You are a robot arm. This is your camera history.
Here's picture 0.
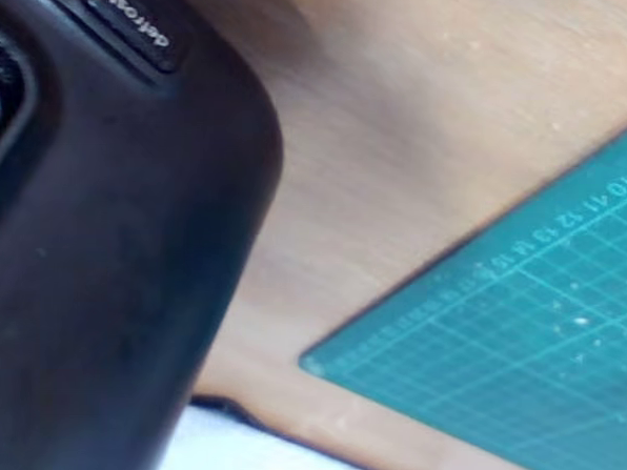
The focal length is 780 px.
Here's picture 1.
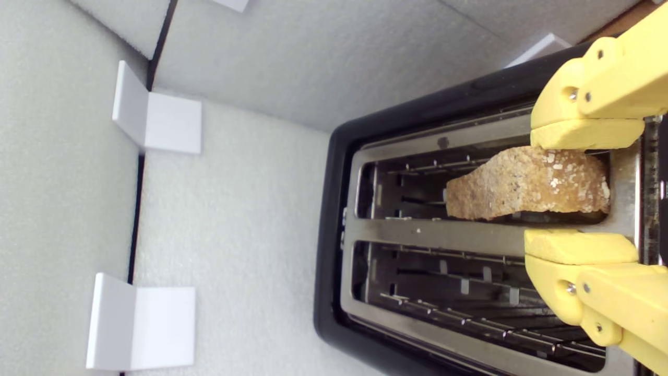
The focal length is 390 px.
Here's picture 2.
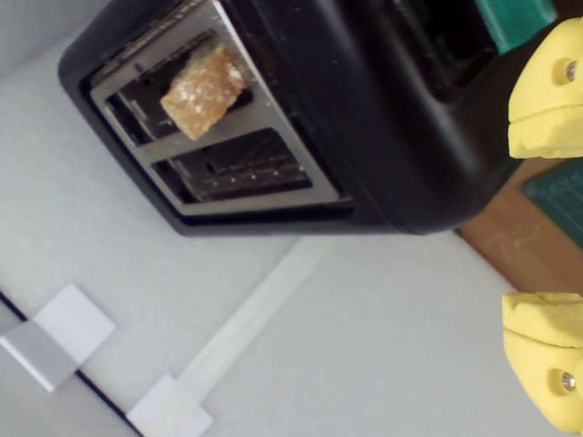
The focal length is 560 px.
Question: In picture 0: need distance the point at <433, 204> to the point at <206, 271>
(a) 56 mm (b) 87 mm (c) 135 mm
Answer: (c)

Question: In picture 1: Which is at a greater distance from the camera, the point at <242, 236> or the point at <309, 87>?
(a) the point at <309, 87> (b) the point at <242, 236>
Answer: (a)

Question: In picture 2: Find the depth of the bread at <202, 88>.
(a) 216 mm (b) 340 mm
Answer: (b)

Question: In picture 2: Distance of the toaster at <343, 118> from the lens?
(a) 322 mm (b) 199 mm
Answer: (a)

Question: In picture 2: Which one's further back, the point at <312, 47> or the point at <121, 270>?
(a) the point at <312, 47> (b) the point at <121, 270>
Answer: (b)

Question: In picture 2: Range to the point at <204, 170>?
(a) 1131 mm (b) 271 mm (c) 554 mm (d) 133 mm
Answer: (c)

